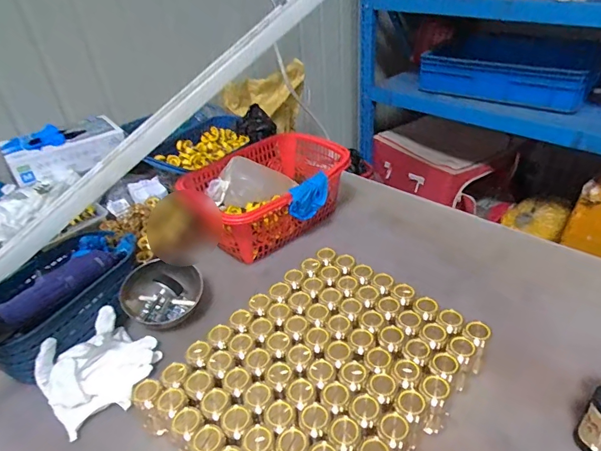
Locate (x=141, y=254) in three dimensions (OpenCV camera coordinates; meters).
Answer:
(-0.267, 0.048, 0.705)

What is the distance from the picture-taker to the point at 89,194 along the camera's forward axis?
621mm

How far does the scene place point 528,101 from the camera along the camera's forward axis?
1244mm

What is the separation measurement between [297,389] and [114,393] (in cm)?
23.2

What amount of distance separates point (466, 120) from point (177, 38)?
0.951 meters

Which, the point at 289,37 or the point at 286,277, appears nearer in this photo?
the point at 286,277

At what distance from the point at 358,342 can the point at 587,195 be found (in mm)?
1059

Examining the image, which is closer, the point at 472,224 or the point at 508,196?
the point at 472,224

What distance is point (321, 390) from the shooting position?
44.1 centimetres

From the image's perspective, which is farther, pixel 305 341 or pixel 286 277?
pixel 286 277

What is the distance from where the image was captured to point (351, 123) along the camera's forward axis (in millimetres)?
1666

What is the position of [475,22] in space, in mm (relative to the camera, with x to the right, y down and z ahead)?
(593, -684, 1421)

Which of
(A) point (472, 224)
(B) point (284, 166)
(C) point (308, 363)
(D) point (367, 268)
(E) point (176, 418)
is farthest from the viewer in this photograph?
(B) point (284, 166)

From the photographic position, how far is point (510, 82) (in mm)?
1261

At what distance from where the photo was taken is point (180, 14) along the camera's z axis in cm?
125.2

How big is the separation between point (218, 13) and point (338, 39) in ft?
1.347

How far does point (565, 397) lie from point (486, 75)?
1.081m

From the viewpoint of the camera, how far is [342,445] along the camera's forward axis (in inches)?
15.60

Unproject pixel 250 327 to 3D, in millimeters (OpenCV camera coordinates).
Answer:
(-61, 125, 515)

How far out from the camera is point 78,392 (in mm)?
494

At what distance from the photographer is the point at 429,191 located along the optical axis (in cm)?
150.1

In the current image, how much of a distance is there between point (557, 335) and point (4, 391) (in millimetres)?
707

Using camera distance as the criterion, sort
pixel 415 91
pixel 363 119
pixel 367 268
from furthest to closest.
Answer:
pixel 363 119 → pixel 415 91 → pixel 367 268
